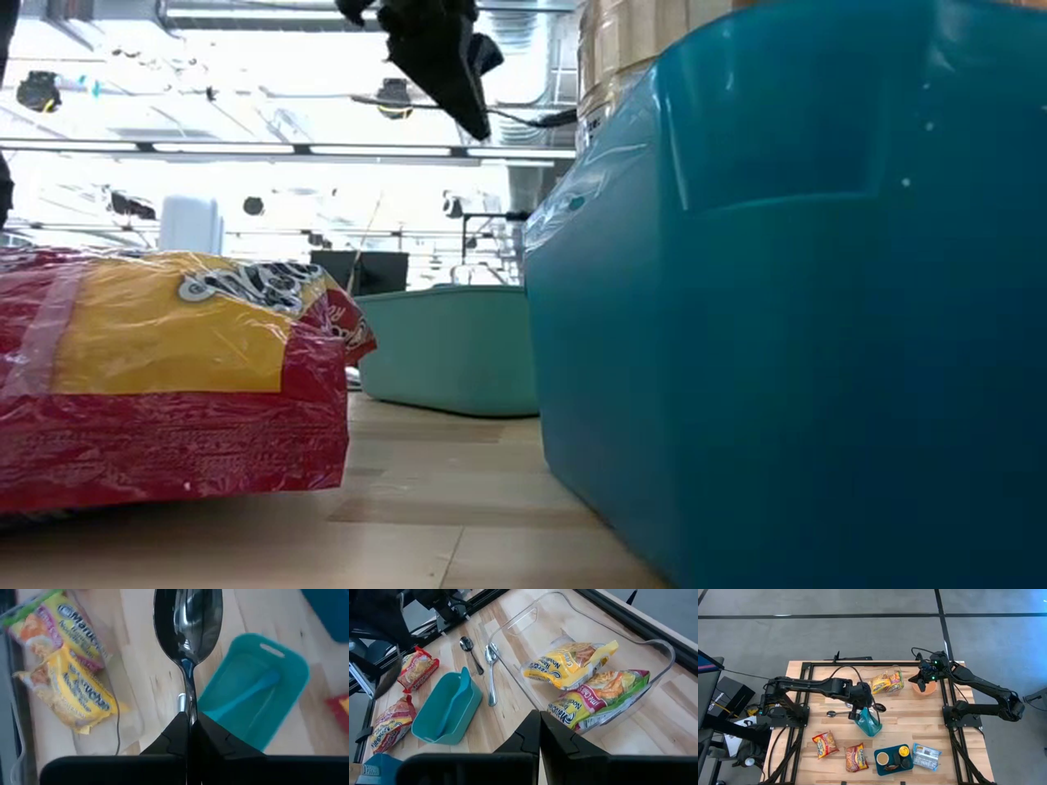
What is the depth value of the surface at [591, 702]?
1. 37.3 cm 2. 21.3 cm 3. 65.3 cm 4. 12.2 cm
Answer:
2
Taking 400 cm as the threshold, is the surface at [640, 601] beyond it from the camera?
1. No 2. Yes
Answer:
1
How far from the camera would you say the surface at [392, 762] is?
1. 37.7 cm 2. 193.5 cm 3. 112.2 cm 4. 65.0 cm
Answer:
1
Which sits closer to the camera, the surface at [519, 647] or the surface at [595, 639], in this frame?
1. the surface at [519, 647] 2. the surface at [595, 639]
Answer:
2
Say which is more distant from the camera: the surface at [376, 703] or the surface at [498, 727].
1. the surface at [498, 727] 2. the surface at [376, 703]
Answer:
2
Roughly how far is the surface at [519, 647] from the surface at [640, 601] in the actual scene?
1. 151.7 cm 2. 89.7 cm
Answer:
1
What's the 3D distance the surface at [591, 702] to the surface at [595, 639]?
1. 32.7 cm 2. 13.6 cm 3. 21.1 cm 4. 50.6 cm
Answer:
3
